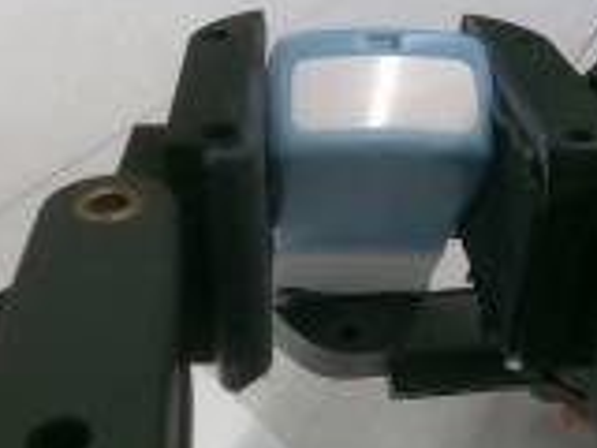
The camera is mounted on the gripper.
**Question:** How far from the camera would you say the small blue-and-white case located at [374, 162] is?
**Answer:** The distance from the camera to the small blue-and-white case located at [374, 162] is 92 mm.

**Question:** Say the depth of the point at [42, 158].
**Answer:** The point at [42, 158] is at a depth of 213 mm.

**Question:** Length of the straight line joining the small blue-and-white case located at [374, 162] and the point at [42, 158]?
**Answer:** distance from the small blue-and-white case located at [374, 162] to the point at [42, 158] is roughly 143 mm

**Question:** In this picture, how far from the camera is the point at [147, 9]?
**Answer:** By my estimate, the point at [147, 9] is 269 mm from the camera.

**Question:** Is the point at [453, 255] set back farther from the camera than the point at [457, 121]? Answer yes or no.
**Answer:** Yes.

